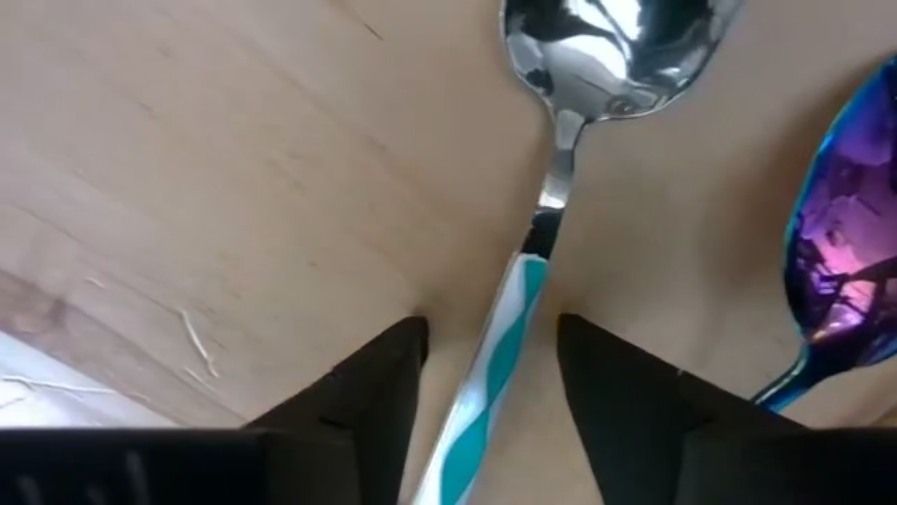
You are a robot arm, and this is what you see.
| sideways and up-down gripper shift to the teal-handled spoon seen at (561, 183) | Right: 1.2 centimetres and up: 3.8 centimetres |
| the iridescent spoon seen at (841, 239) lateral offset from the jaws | Right: 6.2 centimetres |
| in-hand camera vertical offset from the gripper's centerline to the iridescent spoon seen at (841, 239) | Up: 3.0 centimetres |
